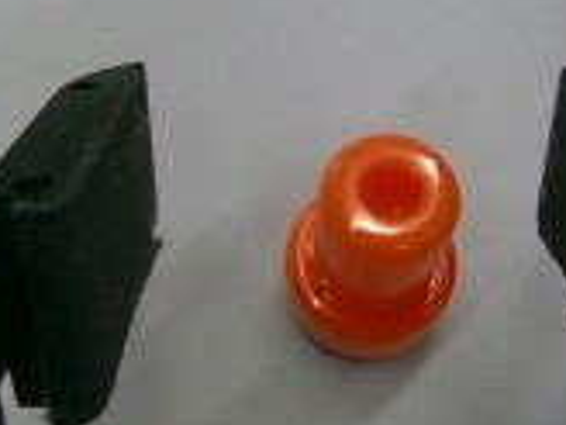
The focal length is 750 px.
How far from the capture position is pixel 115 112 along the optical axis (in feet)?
0.29

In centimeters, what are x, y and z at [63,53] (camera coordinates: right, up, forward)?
(-4.1, 3.0, 14.1)

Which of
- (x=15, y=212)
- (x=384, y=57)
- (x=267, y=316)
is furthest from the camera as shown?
(x=384, y=57)

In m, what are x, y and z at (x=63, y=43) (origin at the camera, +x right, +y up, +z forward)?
(-0.042, 0.032, 0.142)

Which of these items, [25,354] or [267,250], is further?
[267,250]

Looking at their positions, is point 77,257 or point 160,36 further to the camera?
point 160,36

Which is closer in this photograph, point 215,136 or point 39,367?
point 39,367

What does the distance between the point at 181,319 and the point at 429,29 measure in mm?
73

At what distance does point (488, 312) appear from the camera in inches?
4.76

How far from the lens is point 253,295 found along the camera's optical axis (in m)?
0.12

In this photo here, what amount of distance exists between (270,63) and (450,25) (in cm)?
3.6

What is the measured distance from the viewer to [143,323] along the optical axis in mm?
120

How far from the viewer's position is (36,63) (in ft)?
0.46

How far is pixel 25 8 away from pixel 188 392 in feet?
0.27

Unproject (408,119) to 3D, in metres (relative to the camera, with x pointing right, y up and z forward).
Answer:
(0.023, 0.017, 0.136)

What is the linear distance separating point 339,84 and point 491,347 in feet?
0.18

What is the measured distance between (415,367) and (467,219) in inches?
1.09

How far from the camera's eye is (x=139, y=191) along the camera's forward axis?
0.09m

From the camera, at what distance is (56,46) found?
142 mm

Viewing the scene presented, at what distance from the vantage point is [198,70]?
14.0cm

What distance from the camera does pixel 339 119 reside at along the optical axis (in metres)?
0.14

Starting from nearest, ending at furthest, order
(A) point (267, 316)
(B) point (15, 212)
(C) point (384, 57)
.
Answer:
(B) point (15, 212), (A) point (267, 316), (C) point (384, 57)
